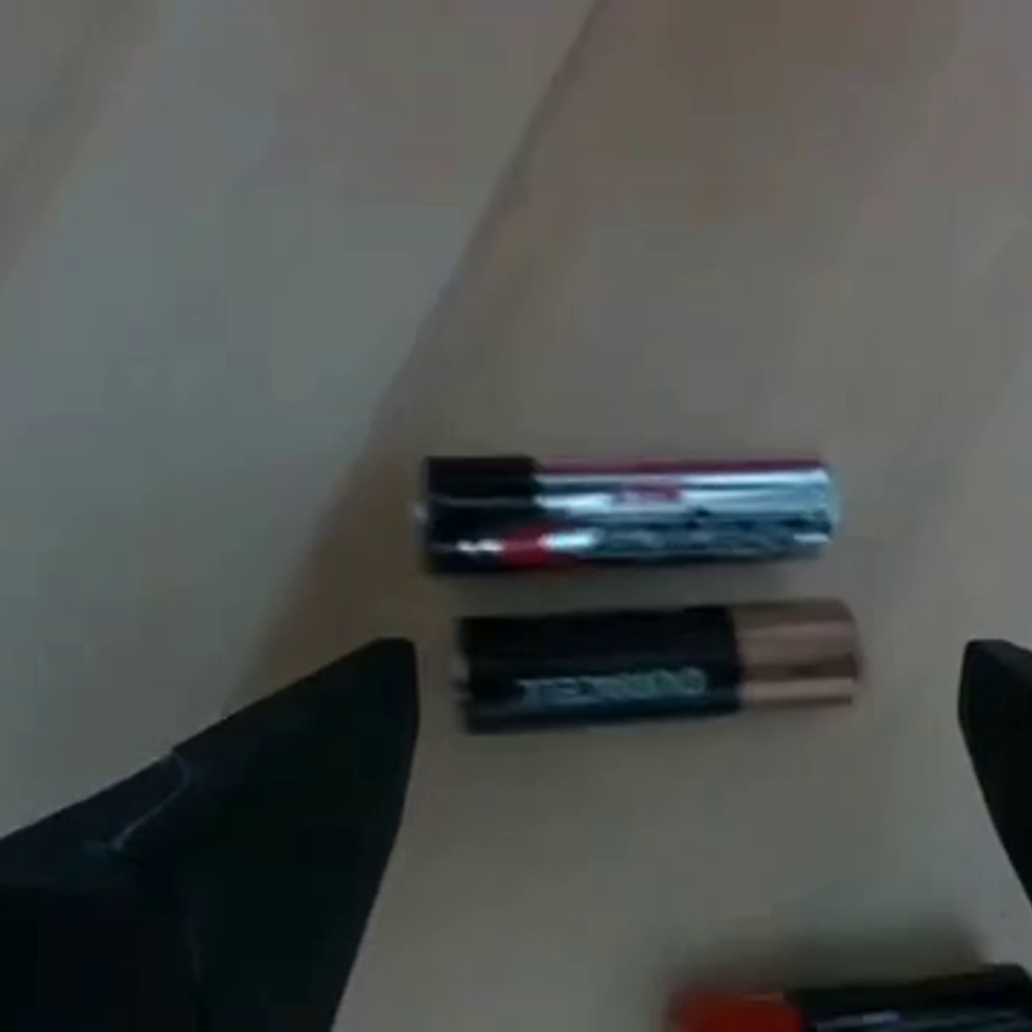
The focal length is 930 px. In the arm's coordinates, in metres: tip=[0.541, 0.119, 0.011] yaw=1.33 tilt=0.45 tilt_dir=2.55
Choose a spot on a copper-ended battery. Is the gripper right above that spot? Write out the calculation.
Copper-ended battery: at (660, 666)
Going straight down, the gripper lands at: (684, 680)
Offset right in the picture ≈ -0.004 m
Offset up in the picture ≈ 0.002 m
Picture right, in the arm's axes = (cos(yaw), sin(yaw)) = (cos(1.33), sin(1.33)) = (0.238, 0.971)
Picture up, in the arm's axes = (-sin(yaw), cos(yaw)) = (-0.971, 0.238)
Move = offset right * picture right + offset up * picture up = -0.004 * (0.238, 0.971) + 0.002 * (-0.971, 0.238) = (-0.003, -0.003) m
Goal = tip + move = (0.541, 0.119) + (-0.003, -0.003) = (0.538, 0.116) m
Distance to move = sqrt((-0.003)^2 + (-0.003)^2) = 0.004 m
Lined up (within 0.02 m)? 0.004 < 0.02, so yes
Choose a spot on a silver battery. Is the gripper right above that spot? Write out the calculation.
Silver battery: at (632, 511)
Going straight down, the gripper lands at: (684, 680)
Offset right in the picture ≈ -0.007 m
Offset up in the picture ≈ 0.020 m
Picture right, in the arm's axes = (cos(yaw), sin(yaw)) = (cos(1.33), sin(1.33)) = (0.238, 0.971)
Picture up, in the arm's axes = (-sin(yaw), cos(yaw)) = (-0.971, 0.238)
Move = offset right * picture right + offset up * picture up = -0.007 * (0.238, 0.971) + 0.020 * (-0.971, 0.238) = (-0.021, -0.002) m
Goal = tip + move = (0.541, 0.119) + (-0.021, -0.002) = (0.520, 0.117) m
Distance to move = sqrt((-0.021)^2 + (-0.002)^2) = 0.021 m
Lined up (within 0.02 m)? 0.021 >= 0.02, so no
